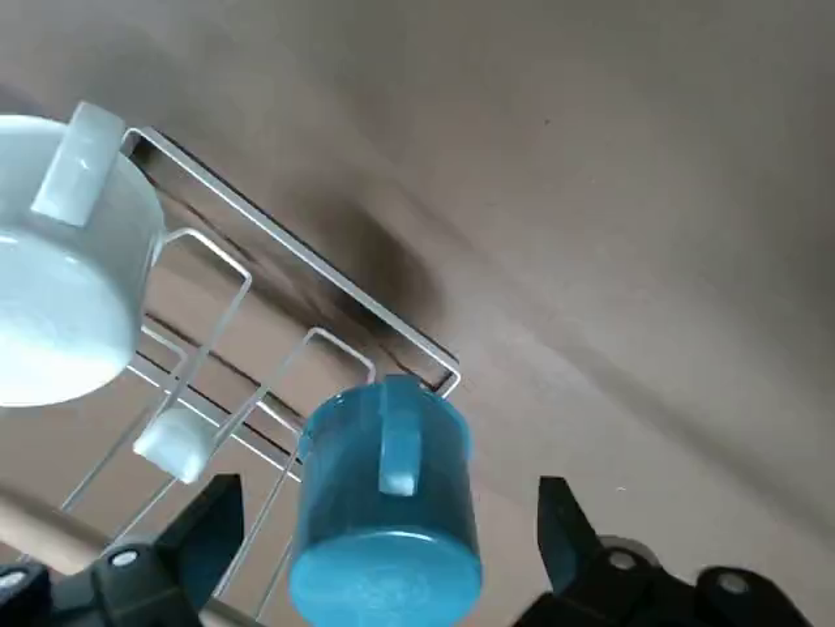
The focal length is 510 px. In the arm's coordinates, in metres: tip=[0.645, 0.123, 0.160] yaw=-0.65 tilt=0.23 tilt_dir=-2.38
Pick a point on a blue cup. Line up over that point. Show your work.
Blue cup: pixel (386, 510)
Going straight down, the gripper lands at: (395, 470)
Error right in the picture ≈ -0.003 m
Error up in the picture ≈ -0.010 m
Picture right, in the arm's axes = (cos(yaw), sin(yaw)) = (cos(-0.65), sin(-0.65)) = (0.796, -0.605)
Picture up, in the arm's axes = (-sin(yaw), cos(yaw)) = (0.605, 0.796)
Move = error right × picture right + error up × picture up = -0.003 × (0.796, -0.605) + (-0.010) × (0.605, 0.796) = (-0.008, -0.006) m
Goal = tip + move = (0.645, 0.123) + (-0.008, -0.006) = (0.637, 0.117) m
Length of the move = √((-0.008)² + (-0.006)²) = 0.010 m
Lined up before the move (within 0.02 m)? 0.010 < 0.02, so yes
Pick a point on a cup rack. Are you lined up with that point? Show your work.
Cup rack: pixel (303, 252)
Going straight down, the gripper lands at: (395, 470)
Error right in the picture ≈ -0.069 m
Error up in the picture ≈ 0.036 m
Picture right, in the arm's axes = (cos(yaw), sin(yaw)) = (cos(-0.65), sin(-0.65)) = (0.796, -0.605)
Picture up, in the arm's axes = (-sin(yaw), cos(yaw)) = (0.605, 0.796)
Move = error right × picture right + error up × picture up = -0.069 × (0.796, -0.605) + 0.036 × (0.605, 0.796) = (-0.033, 0.070) m
Goal = tip + move = (0.645, 0.123) + (-0.033, 0.070) = (0.612, 0.193) m
Length of the move = √((-0.033)² + 0.070²) = 0.077 m
Lined up (within 0.02 m)? 0.077 ≥ 0.02, so no
